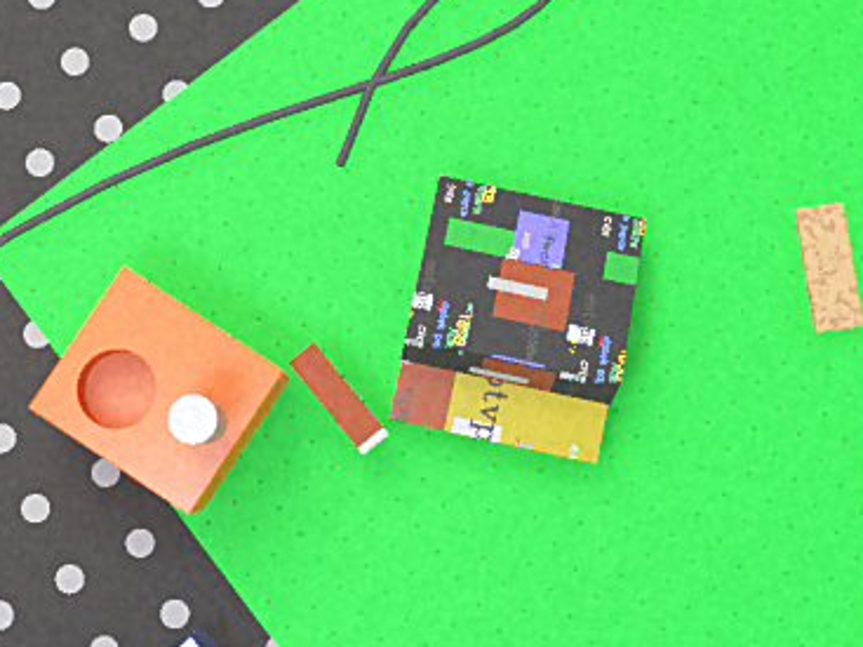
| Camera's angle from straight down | 4° |
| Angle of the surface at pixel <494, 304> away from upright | 69° |
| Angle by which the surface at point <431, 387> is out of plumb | 90° |
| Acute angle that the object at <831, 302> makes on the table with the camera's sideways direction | 82° |
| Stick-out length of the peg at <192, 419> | 6 cm |
